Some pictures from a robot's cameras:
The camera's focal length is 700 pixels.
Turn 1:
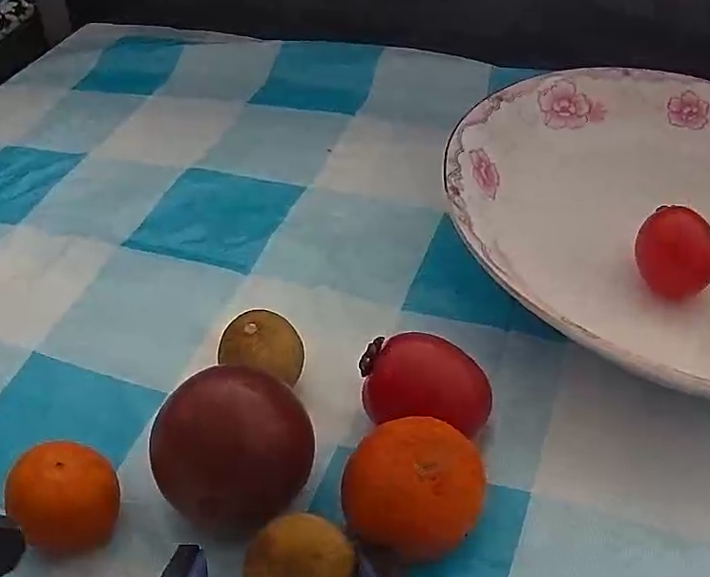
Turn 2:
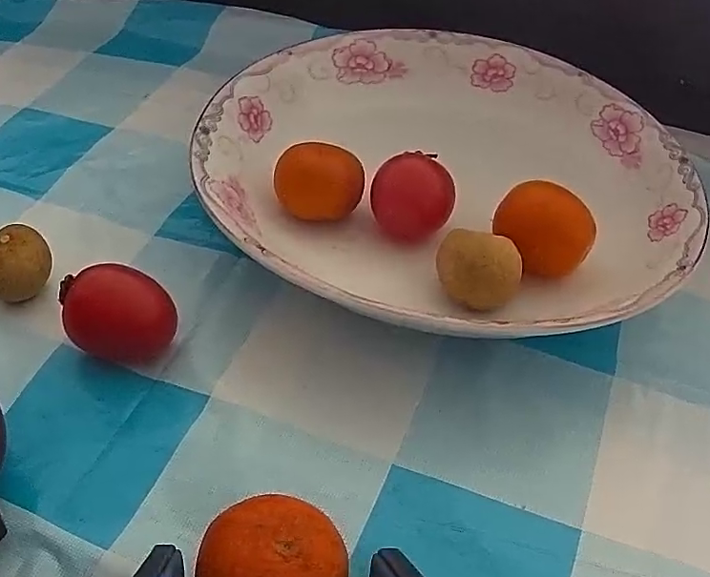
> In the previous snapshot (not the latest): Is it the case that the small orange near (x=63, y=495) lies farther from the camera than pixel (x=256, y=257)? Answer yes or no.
no
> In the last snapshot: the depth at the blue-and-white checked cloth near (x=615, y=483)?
approx. 18.1 centimeters
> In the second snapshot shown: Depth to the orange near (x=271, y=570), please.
approx. 12.0 centimeters
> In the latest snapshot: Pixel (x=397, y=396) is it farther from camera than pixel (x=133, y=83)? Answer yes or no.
no
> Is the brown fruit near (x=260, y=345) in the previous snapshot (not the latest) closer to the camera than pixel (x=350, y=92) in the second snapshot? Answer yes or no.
yes
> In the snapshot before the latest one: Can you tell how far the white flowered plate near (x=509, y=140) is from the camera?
approx. 25.8 centimeters
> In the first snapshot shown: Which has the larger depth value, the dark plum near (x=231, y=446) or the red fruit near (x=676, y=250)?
the red fruit
